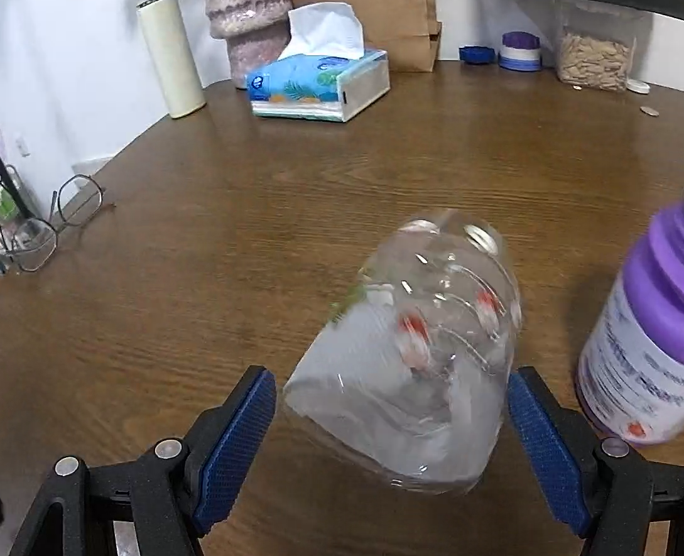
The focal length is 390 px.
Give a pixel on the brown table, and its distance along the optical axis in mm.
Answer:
(272, 230), 268 mm

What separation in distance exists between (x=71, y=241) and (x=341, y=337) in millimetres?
365

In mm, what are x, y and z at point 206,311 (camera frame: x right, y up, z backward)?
(-84, -21, -227)

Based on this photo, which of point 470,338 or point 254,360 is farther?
point 254,360

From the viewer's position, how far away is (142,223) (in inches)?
12.57

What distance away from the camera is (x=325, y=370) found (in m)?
0.110

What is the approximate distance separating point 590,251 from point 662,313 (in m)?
0.133

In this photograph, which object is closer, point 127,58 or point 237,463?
point 237,463

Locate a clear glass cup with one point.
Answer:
[417, 362]

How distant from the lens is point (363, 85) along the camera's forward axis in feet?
1.230

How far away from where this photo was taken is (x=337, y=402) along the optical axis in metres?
0.108

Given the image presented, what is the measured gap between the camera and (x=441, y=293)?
118mm

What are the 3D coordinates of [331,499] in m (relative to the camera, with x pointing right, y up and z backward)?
(-0.007, -0.090, -0.139)

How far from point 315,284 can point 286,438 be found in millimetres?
92

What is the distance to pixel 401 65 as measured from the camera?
18.66 inches

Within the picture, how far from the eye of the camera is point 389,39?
45.4cm

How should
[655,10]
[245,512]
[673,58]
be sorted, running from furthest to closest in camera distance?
1. [673,58]
2. [655,10]
3. [245,512]

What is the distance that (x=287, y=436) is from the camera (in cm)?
16.2

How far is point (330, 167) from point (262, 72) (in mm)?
181
